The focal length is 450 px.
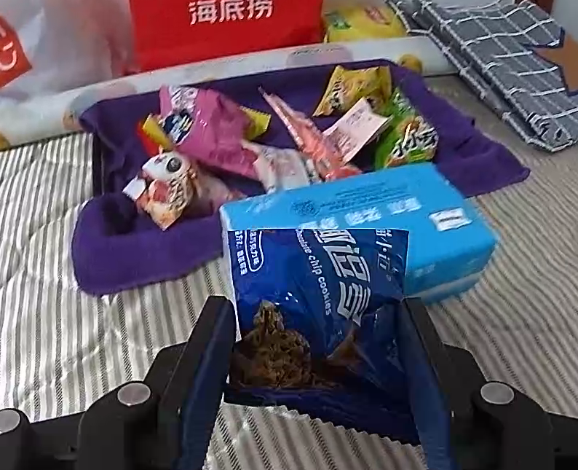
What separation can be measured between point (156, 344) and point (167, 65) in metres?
0.346

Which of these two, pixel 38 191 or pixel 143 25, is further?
pixel 143 25

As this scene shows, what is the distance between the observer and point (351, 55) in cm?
48.5

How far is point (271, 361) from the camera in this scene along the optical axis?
0.115 metres

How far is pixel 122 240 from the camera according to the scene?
27.7 cm

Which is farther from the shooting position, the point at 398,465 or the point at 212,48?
the point at 212,48

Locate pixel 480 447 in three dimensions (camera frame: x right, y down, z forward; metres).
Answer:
(0.033, 0.039, 0.068)

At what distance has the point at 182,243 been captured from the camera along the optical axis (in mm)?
287

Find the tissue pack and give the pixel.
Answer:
[365,218]

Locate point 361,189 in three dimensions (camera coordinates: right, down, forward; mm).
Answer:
(46, -29, 281)

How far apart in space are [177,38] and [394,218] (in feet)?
1.147

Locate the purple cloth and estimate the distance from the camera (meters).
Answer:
[132, 264], 0.284 meters

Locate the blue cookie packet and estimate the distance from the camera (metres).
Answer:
(322,315), 0.115 metres

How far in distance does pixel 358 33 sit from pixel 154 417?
0.553 m

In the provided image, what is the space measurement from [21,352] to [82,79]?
1.008ft

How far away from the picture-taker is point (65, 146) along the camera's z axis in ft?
1.380

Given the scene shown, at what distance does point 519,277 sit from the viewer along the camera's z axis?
0.307 m

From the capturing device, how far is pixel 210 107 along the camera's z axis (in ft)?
1.116

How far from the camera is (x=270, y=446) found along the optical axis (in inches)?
8.80

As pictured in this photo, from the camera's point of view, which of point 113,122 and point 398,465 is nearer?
point 398,465
